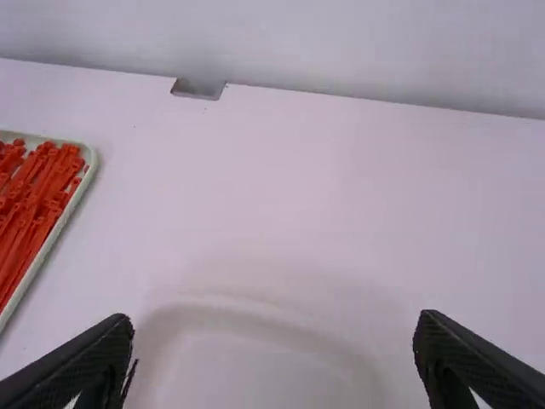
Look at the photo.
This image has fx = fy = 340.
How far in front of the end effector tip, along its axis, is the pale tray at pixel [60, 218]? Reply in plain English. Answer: Close to 0.208 metres.
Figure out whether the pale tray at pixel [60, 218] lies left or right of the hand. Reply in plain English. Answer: The answer is left.
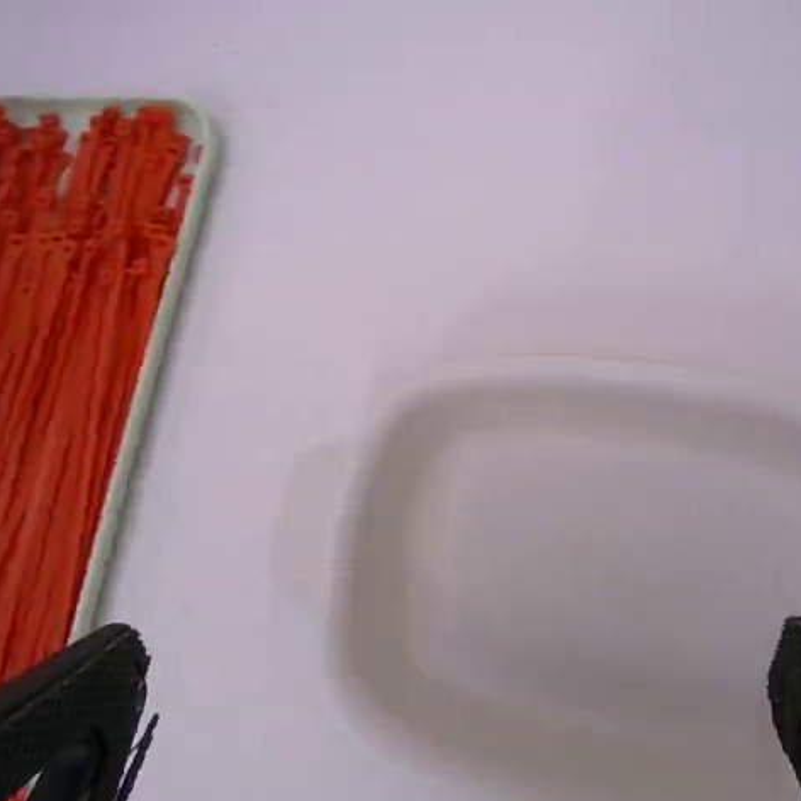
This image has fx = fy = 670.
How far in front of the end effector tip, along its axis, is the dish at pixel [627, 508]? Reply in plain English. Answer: Close to 0.146 metres.
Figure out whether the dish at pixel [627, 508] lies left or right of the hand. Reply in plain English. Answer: The answer is right.
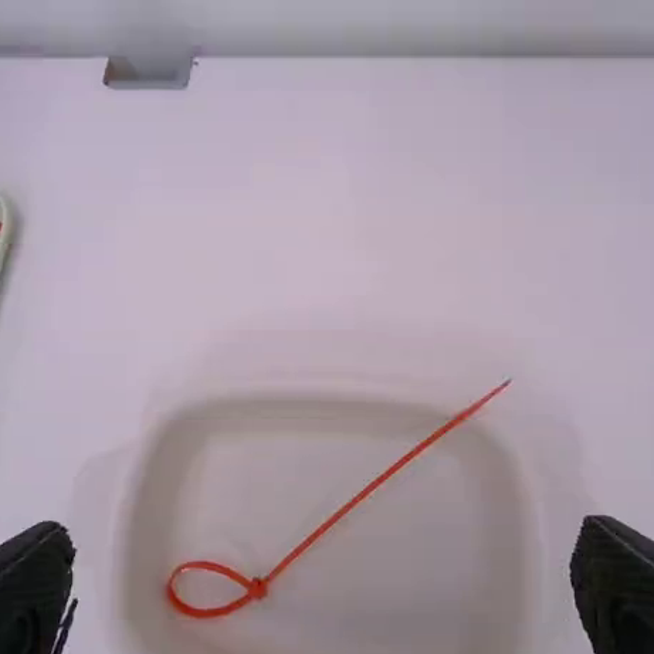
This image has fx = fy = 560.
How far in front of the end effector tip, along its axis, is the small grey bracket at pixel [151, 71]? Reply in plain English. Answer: Close to 0.393 metres.
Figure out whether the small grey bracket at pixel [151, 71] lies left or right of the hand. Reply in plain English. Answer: The answer is left.
